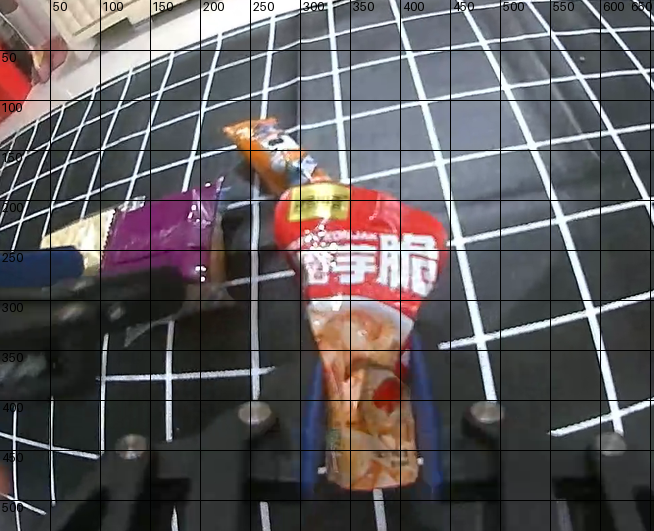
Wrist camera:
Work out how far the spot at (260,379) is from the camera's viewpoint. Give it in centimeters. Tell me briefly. 19.3 cm from the camera.
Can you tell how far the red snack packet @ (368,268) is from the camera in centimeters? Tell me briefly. Roughly 11.1 cm from the viewpoint.
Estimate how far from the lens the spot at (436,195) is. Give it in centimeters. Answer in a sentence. The spot at (436,195) sits about 20.4 cm away.
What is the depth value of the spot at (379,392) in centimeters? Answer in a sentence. The depth is 10.2 cm.
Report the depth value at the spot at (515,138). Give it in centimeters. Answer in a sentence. The camera is 20.4 cm from the spot at (515,138).
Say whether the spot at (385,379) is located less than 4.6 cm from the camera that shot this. no
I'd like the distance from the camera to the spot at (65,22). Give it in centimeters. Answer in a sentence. The camera is 123.2 cm from the spot at (65,22).
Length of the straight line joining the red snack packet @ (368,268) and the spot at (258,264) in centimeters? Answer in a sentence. That's roughly 11.8 cm.
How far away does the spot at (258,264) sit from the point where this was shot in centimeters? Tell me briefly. About 21.8 cm from the camera.
